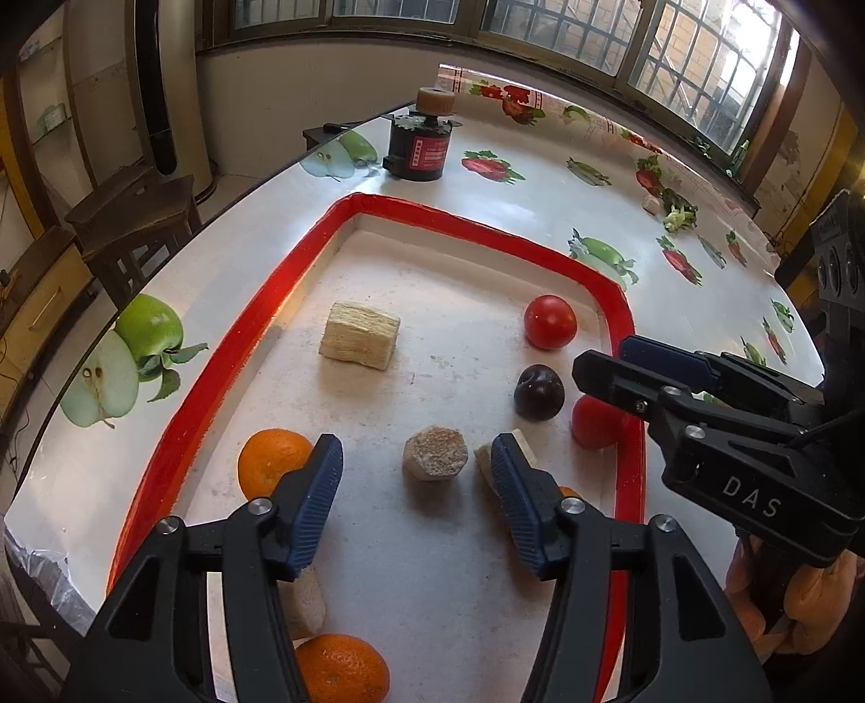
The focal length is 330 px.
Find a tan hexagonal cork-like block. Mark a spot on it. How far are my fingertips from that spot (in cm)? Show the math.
Where the fingertips would meet: pixel (414, 441), depth ~ 13.1 cm
Tan hexagonal cork-like block: pixel (358, 333), depth ~ 15.1 cm
Forward = object depth - fingertip depth = 15.1 - 13.1 = 2.0 cm
Right of the fingertips ~ -2.6 cm
Down from the fingertips ~ -4.5 cm
Distance = sqrt(forward**2 + right**2 + down**2) = sqrt(2.0**2 + (-2.6)**2 + (-4.5)**2) = 5.6 cm
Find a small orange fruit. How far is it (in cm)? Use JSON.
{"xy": [274, 452], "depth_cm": 10.8}
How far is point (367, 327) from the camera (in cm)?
15.2
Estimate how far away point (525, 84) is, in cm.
86.9
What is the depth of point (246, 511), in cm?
7.3
